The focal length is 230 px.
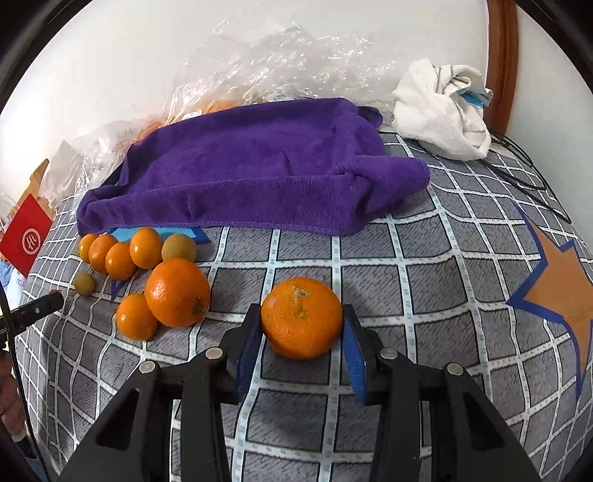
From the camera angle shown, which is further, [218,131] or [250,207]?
[218,131]

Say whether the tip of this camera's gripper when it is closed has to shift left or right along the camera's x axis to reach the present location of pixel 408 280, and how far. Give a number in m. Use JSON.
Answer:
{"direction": "right", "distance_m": 0.065}

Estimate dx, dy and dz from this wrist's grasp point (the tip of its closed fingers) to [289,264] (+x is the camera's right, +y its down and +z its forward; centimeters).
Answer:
(-0.9, -2.8, 1.9)

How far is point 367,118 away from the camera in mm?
259

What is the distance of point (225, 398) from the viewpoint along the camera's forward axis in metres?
0.06

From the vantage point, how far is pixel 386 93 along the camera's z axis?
11.95 inches

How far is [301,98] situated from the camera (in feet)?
0.95

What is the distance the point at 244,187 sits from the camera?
0.503ft

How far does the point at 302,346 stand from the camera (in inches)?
3.71

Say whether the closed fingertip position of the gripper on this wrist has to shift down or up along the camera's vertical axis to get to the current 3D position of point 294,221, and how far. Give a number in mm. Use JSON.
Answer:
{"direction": "up", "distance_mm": 58}

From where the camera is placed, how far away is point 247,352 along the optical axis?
79mm

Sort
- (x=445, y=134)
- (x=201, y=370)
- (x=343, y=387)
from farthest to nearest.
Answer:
(x=445, y=134)
(x=343, y=387)
(x=201, y=370)

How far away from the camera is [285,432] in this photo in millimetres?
84

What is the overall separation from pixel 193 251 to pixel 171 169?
6.92 inches

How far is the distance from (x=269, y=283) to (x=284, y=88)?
31.6 cm

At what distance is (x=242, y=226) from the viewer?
173 mm

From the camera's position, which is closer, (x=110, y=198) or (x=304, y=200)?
(x=304, y=200)

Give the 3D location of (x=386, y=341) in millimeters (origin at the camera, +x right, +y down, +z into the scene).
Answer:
(46, 48, 110)

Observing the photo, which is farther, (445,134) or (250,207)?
(445,134)

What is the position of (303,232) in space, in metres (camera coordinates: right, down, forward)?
(0.001, -0.014, 0.163)

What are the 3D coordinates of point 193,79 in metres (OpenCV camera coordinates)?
(-0.213, -0.342, 0.315)

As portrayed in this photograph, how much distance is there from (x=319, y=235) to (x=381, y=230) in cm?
4.6

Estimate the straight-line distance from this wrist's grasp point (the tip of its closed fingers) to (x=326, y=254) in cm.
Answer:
4.4

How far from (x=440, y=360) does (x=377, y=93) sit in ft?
1.30

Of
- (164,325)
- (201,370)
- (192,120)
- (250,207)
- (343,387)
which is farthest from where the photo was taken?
(192,120)

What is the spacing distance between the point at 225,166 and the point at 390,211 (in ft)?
0.59
